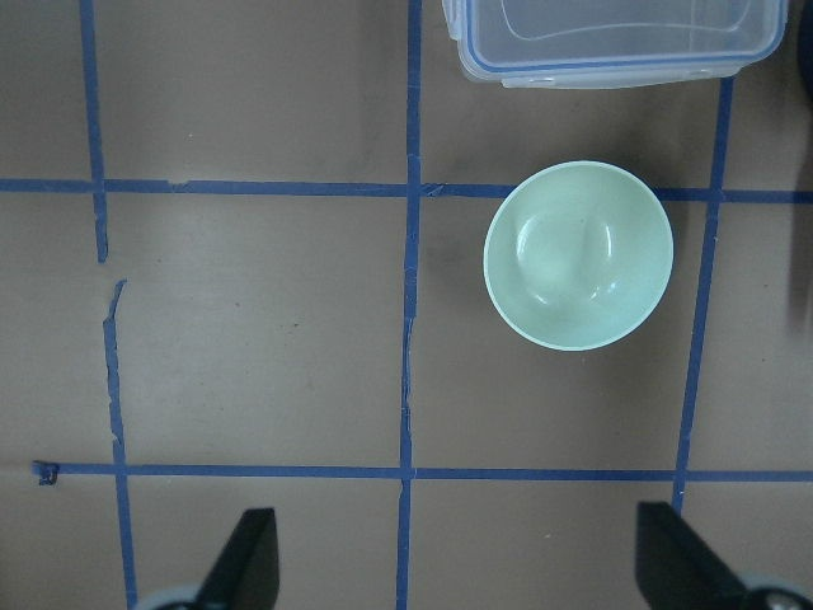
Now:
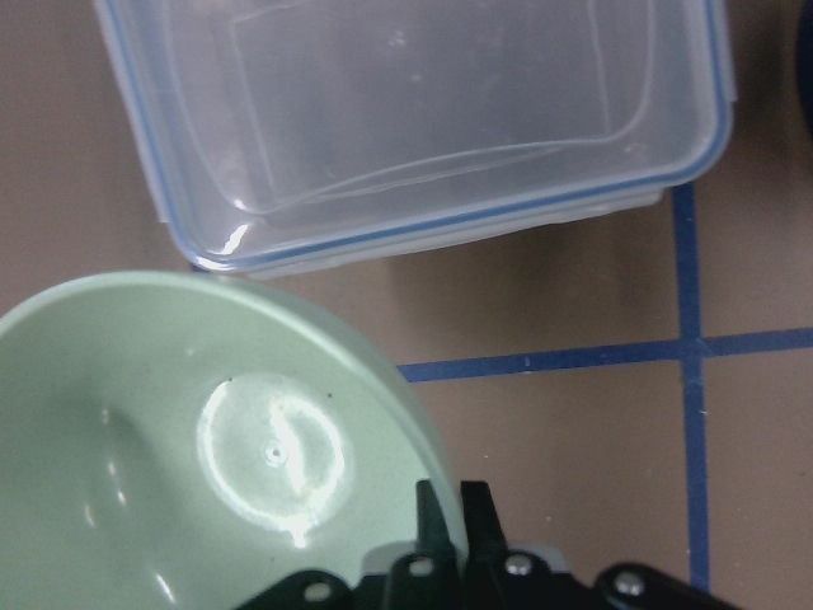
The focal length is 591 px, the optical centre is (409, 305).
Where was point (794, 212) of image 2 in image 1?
[782, 118]
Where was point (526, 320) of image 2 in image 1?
[621, 164]
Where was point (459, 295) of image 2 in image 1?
[582, 142]
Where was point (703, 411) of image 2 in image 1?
[715, 237]
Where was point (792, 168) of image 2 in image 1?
[784, 91]
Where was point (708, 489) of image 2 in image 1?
[711, 291]
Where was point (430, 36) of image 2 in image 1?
out of view
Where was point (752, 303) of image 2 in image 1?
[753, 171]
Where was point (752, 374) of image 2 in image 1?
[746, 216]
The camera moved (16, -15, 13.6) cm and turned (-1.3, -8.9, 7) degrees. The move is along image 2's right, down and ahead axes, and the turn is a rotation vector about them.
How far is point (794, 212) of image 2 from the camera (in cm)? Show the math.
Match in image 1: (782, 118)
Lens distortion: small
With the camera's turn undone = (782, 118) rotated by (1.3, 8.9, -7) degrees = (898, 24)
Parallax in y = 24 - 212 = -188 px
Pixels from centre = 24 - 305 = -281 px
Depth = (focal length * move down - pixels from centre * move ahead) / parallax = (591 * (-15) - (-281) * 13.6) / (-188) = (-8865 - (-3821.6)) / (-188) = -5043.4 / (-188) = 26.8 cm
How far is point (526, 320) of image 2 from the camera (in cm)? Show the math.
Match in image 1: (621, 164)
Lens distortion: small
With the camera's turn undone = (621, 164) rotated by (1.3, 8.9, -7) degrees = (711, 107)
Parallax in y = 107 - 320 = -213 px
Pixels from centre = 107 - 305 = -198 px
Depth = (focal length * move down - pixels from centre * move ahead) / parallax = (591 * (-15) - (-198) * 13.6) / (-213) = (-8865 - (-2692.8)) / (-213) = -6172.2 / (-213) = 29.0 cm
